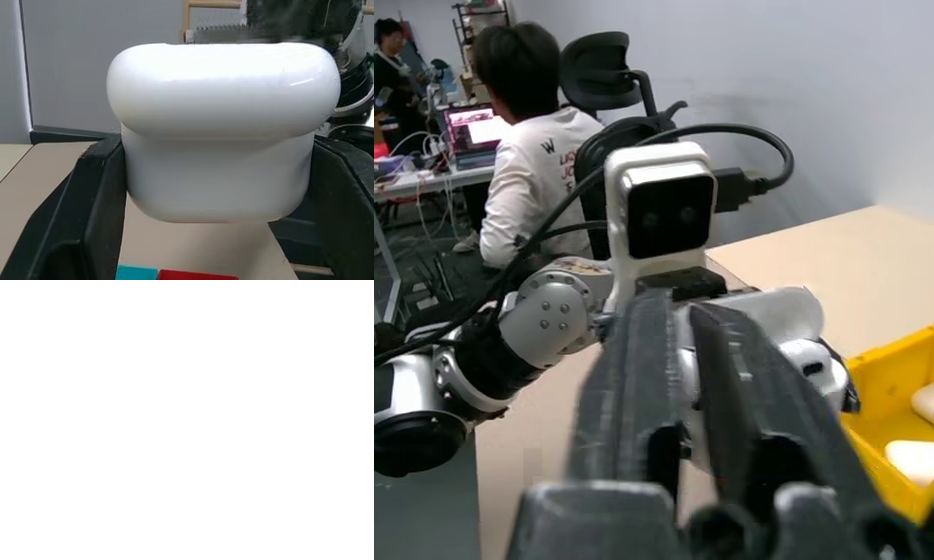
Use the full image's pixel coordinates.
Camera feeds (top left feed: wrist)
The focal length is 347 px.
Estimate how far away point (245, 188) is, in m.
0.089
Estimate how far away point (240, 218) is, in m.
0.093
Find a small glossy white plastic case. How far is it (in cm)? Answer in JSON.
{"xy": [223, 140], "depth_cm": 8.2}
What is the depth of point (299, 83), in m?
0.073
